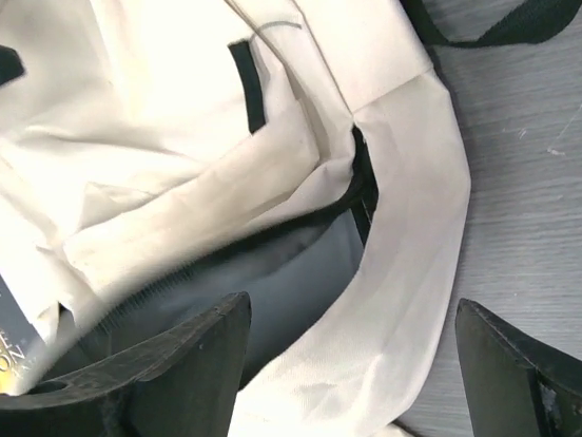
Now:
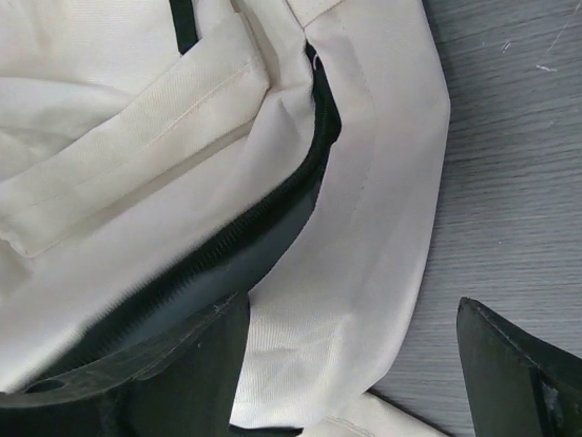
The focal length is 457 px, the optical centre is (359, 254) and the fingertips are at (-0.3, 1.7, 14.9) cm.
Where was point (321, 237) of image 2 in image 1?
[361, 293]
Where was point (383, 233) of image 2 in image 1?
[414, 284]
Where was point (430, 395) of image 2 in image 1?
[449, 427]
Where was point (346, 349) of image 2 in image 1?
[377, 386]
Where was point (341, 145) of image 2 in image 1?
[380, 215]
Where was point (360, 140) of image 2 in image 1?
[395, 209]
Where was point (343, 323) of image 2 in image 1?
[375, 363]
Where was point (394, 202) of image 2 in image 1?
[425, 257]
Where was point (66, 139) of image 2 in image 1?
[149, 195]
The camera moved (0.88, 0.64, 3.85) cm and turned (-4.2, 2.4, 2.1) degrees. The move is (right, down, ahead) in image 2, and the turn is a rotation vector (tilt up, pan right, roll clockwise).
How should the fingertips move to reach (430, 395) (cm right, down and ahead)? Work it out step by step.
In image 1: (449, 427)
Lens distortion: small
With the camera's turn undone = (449, 427) rotated by (4.2, -2.4, -2.1) degrees = (433, 386)
Parallax in y = 386 - 395 = -9 px, too small to triangulate
Depth by eye ≈ 26.2 cm
Right of the camera = (x - centre x) * depth / focal length = (430 - 359) * 26.2 / 457 = 4.1 cm
Down from the camera = (y - centre y) * depth / focal length = (395 - 254) * 26.2 / 457 = 8.1 cm
From the fingertips = (right, down, depth) - fingertips = (4.1, 8.1, 26.2) - (-0.3, 1.7, 14.9) = (4.4, 6.4, 11.3) cm
If I closed now, would that point be between the fingertips? no
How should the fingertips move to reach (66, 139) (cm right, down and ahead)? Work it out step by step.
In image 1: (149, 195)
Lens distortion: small
With the camera's turn undone = (149, 195) rotated by (4.2, -2.4, -2.1) degrees = (120, 167)
Parallax in x = 120 - 66 = 54 px
Pixels from centre = 120 - 359 = -239 px
Depth = (focal length * move right - pixels from centre * move ahead) / parallax = (457 * 0.88 - (-239) * 3.85) / 54 = (402.16 - (-920.15)) / 54 = 1322.31 / 54 = 24.5 cm
Right of the camera ≈ -15.9 cm
Down from the camera ≈ -6.2 cm
From the fingertips = (right, down, depth) - fingertips = (-15.9, -6.2, 24.5) - (-0.3, 1.7, 14.9) = (-15.6, -7.9, 9.6) cm
If I closed now, would that point be between the fingertips? no
